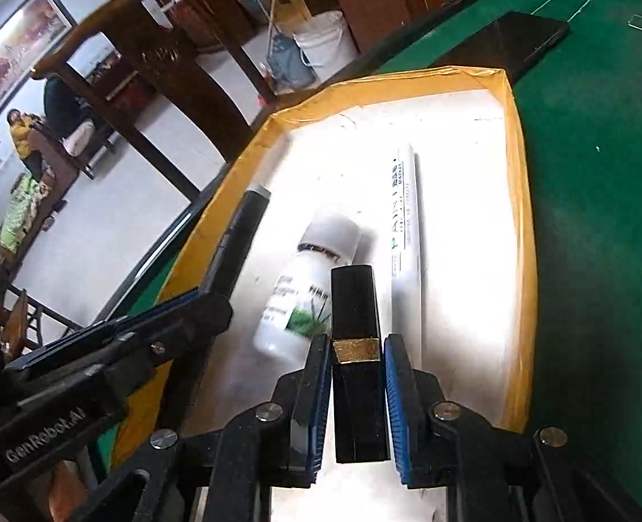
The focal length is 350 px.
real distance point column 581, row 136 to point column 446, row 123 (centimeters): 9.6
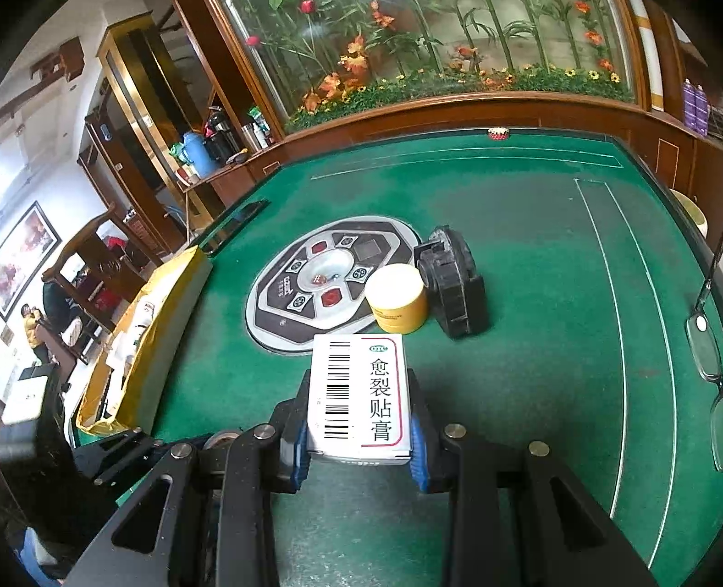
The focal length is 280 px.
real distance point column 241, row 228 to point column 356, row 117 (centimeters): 94.2
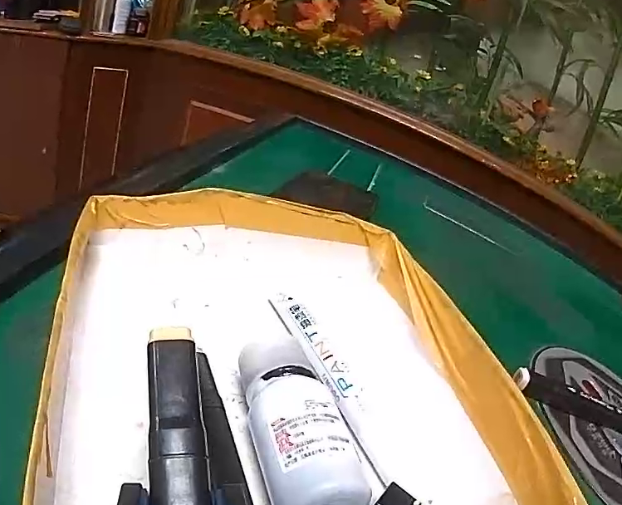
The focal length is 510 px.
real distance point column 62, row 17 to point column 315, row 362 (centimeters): 141.5
